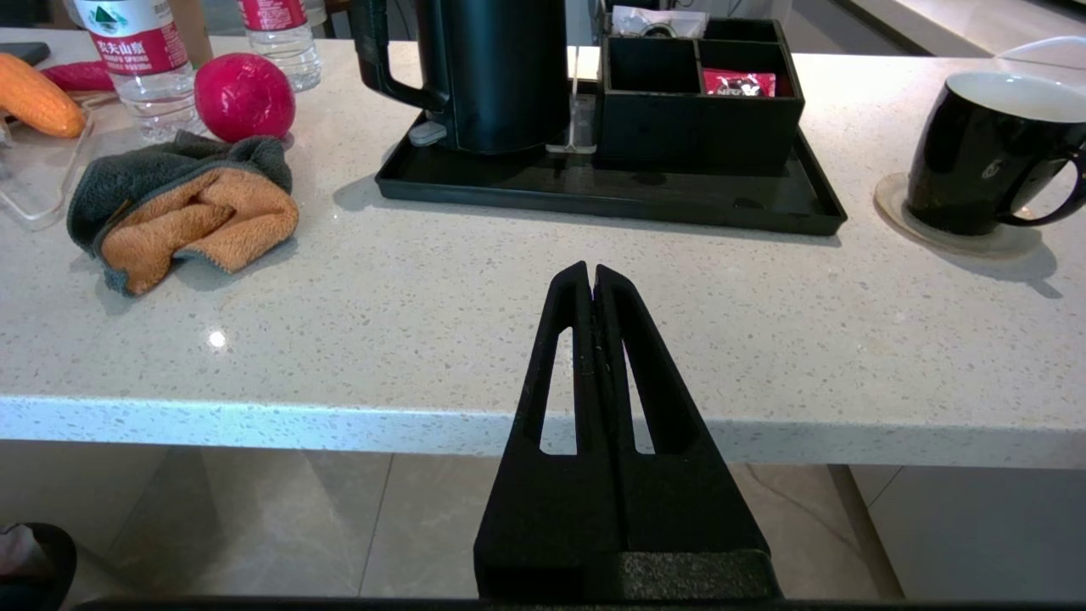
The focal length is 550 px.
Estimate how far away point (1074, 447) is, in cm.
29.7
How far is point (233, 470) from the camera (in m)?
1.226
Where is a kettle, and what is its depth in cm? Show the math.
Location: (501, 76)
Edge pixels: (361, 77), (567, 77)
Apparent size = 567 - 361 = 206 px
Actual size ≈ 16.7 cm
Distance = focal length × actual size / apparent size = 550 × 16.7 / 206 = 44.6 cm
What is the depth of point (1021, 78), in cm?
39.8
